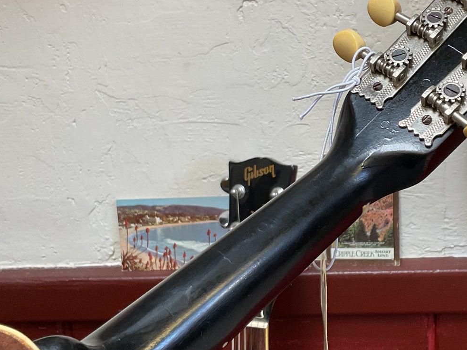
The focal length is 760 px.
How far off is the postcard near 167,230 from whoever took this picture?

Estimated at 29.7 in.

